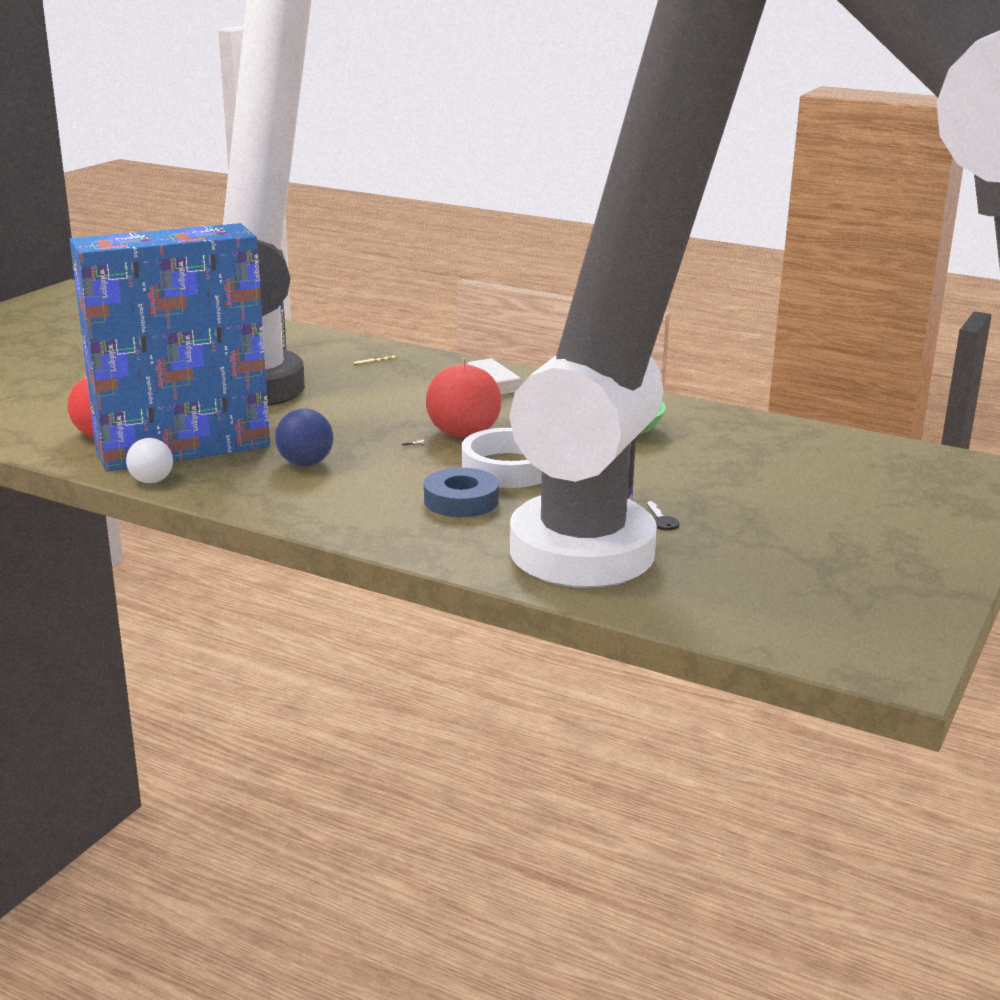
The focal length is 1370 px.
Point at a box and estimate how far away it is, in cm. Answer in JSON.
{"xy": [173, 340], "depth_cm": 130.6}
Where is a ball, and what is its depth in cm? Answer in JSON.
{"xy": [149, 460], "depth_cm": 128.2}
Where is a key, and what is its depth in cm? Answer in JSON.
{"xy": [663, 520], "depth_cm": 124.0}
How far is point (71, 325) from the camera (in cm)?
174.1
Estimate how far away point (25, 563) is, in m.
1.969
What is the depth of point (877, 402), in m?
3.651
